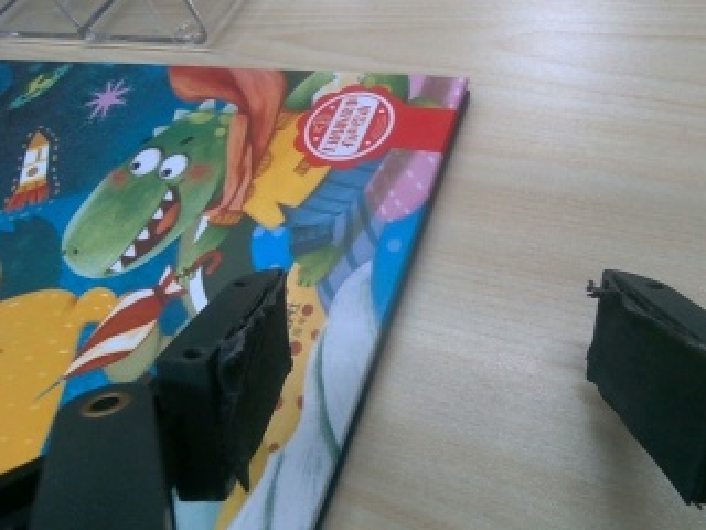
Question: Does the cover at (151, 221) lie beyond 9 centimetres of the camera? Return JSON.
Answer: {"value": true}

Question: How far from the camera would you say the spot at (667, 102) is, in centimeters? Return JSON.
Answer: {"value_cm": 14.2}

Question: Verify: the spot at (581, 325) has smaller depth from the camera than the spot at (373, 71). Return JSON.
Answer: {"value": true}

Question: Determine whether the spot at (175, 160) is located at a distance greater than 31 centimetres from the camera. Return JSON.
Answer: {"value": false}

